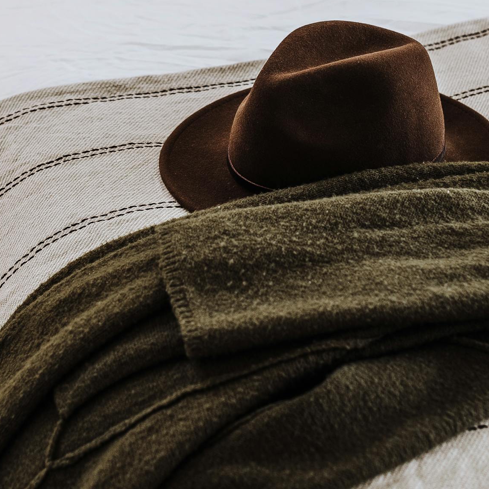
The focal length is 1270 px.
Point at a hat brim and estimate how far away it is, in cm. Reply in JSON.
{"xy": [212, 138], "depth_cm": 137.2}
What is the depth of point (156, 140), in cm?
138.5
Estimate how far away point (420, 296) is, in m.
1.11
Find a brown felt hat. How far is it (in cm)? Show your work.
Position in the image: (324, 120)
Endpoints: (159, 156), (478, 113)
Size in the image = sqrt((478 - 159)**2 + (156 - 113)**2) = 322 px
True size ~ 32.2 cm
Distance = focal length * true size / size in the image = 1270 * 32.2 / 322 = 127.0 cm
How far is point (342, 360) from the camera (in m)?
1.11
